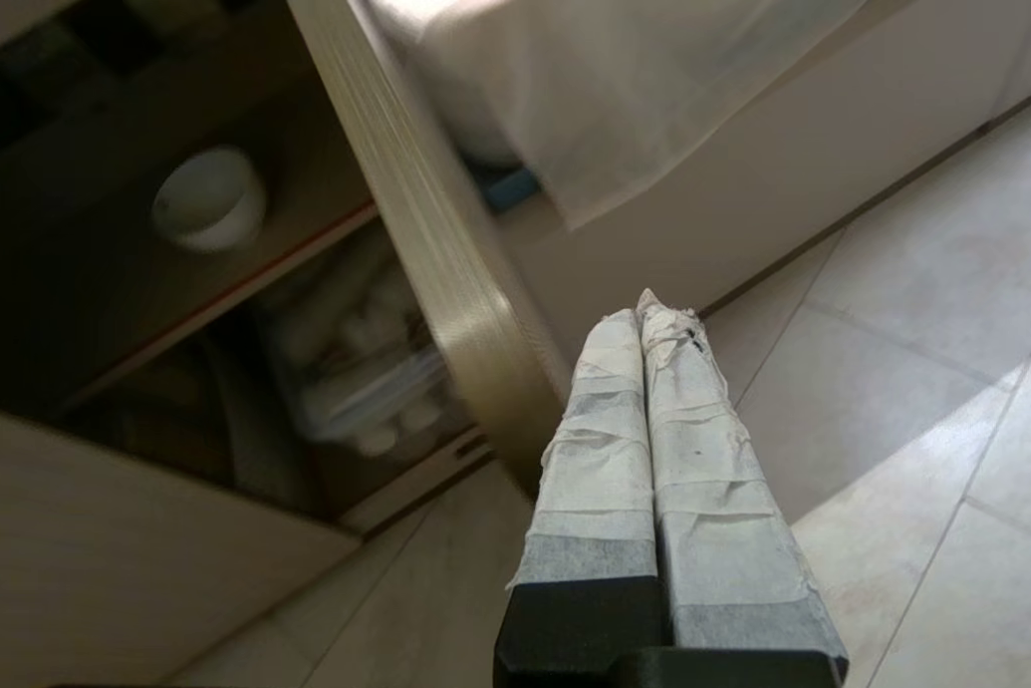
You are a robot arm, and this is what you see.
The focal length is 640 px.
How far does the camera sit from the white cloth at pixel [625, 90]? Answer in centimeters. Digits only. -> 65.5
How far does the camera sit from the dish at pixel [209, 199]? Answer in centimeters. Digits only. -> 69.9
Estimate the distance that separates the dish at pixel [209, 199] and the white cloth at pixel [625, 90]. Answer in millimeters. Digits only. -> 468
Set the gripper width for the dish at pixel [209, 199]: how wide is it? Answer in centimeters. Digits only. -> 12.0
